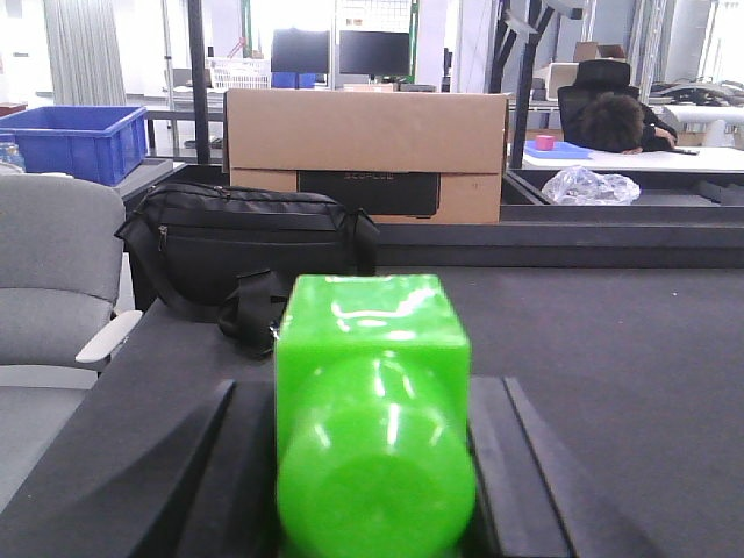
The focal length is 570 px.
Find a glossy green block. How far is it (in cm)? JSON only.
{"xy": [374, 453], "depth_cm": 7.6}
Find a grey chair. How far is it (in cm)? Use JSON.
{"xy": [52, 267], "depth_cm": 118.9}
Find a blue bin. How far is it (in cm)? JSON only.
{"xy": [72, 137], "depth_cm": 142.5}
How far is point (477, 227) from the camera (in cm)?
95.1
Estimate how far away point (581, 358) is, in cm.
70.0
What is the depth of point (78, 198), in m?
1.173
